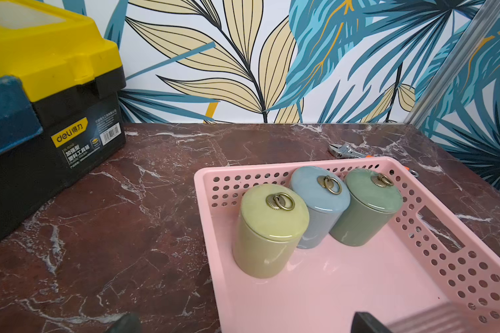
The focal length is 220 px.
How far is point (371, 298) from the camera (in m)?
0.294
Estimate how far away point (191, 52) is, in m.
0.440
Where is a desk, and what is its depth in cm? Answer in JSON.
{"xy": [134, 222], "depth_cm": 31.2}
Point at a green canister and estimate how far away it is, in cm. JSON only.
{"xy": [364, 208], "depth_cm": 29.2}
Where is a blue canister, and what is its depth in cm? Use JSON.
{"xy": [320, 205], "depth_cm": 26.8}
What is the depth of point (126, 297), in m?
0.248
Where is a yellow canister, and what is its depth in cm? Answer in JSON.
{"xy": [272, 232], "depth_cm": 22.7}
